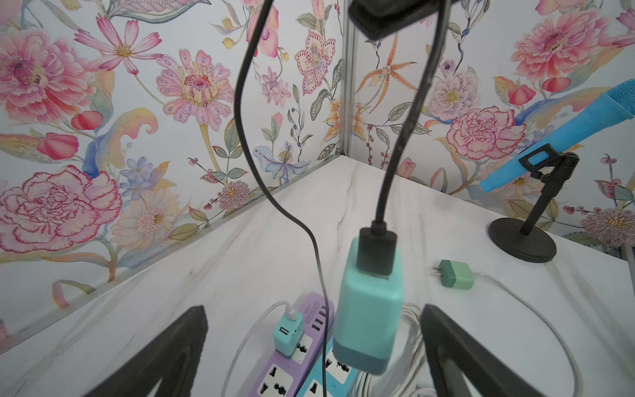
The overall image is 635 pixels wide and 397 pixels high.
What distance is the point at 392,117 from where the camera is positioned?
28.23 inches

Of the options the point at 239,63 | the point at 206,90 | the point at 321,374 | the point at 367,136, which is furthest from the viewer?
the point at 367,136

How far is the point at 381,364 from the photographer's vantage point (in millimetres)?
96

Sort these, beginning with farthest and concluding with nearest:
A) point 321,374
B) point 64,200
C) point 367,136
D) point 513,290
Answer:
point 367,136, point 513,290, point 64,200, point 321,374

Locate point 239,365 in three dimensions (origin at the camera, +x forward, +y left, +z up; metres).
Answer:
(0.317, 0.107, -0.230)

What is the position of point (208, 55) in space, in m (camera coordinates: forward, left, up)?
(0.449, 0.214, 0.260)

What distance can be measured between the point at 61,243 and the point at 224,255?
263 millimetres

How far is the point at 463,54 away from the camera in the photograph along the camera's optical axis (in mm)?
534

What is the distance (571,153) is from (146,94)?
74.4cm

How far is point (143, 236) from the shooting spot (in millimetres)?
472

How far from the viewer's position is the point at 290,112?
0.650 meters

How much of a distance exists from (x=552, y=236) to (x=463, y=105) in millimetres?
342

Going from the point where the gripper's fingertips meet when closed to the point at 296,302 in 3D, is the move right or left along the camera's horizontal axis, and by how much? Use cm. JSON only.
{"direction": "left", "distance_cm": 3.1}

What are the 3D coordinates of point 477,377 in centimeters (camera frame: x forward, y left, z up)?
(6.5, -4.7, -5.0)

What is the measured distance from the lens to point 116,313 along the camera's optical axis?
1.254 ft

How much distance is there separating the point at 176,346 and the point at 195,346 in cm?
1.4

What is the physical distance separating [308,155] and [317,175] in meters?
0.086

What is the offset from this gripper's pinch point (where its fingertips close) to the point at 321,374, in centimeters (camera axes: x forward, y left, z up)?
(18.4, -0.9, -16.2)

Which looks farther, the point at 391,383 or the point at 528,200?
the point at 528,200

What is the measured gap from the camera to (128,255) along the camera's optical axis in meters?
0.465

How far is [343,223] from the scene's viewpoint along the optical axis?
54.3 centimetres

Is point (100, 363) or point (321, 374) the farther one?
point (100, 363)

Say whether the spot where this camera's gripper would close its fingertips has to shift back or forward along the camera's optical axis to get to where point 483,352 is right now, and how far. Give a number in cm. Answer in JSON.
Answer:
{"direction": "back", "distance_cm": 2.7}

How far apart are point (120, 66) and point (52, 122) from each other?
4.92 inches

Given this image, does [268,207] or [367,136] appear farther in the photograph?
[367,136]

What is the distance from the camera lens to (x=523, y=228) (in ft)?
1.532

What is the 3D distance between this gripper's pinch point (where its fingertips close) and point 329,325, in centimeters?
29.1
